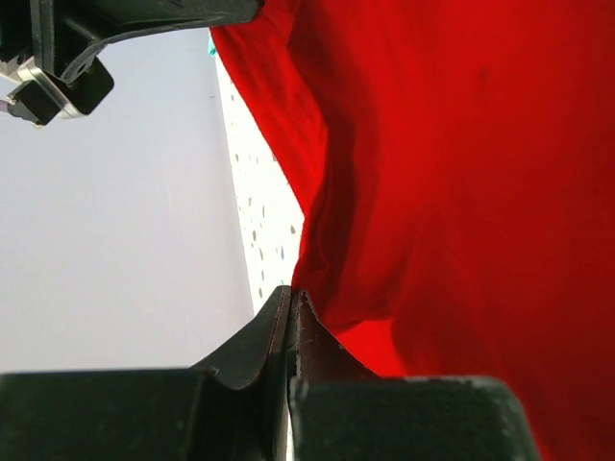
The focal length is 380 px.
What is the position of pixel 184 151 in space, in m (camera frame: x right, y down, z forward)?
(-0.184, -0.116, 0.529)

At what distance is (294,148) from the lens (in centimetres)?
22.4

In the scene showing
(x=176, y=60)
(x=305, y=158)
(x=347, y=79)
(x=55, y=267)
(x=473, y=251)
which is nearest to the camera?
(x=473, y=251)

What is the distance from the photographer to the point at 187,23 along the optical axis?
6.84 inches

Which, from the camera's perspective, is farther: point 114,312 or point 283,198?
point 114,312

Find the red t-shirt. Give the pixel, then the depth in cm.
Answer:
(461, 191), 12.8 cm

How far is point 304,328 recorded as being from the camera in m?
0.099

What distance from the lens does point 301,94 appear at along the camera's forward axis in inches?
7.99

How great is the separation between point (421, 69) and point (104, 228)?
458mm

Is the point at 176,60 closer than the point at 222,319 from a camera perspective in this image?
No

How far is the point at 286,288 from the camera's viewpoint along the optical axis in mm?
142

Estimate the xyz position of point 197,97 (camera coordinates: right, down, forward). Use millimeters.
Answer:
(-171, -200, 549)

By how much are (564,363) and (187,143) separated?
523 mm

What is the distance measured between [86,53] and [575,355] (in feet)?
0.788

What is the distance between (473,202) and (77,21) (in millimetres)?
197

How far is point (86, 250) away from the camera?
0.462 meters

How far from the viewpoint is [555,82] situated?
97mm

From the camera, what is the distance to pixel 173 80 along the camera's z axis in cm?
54.1
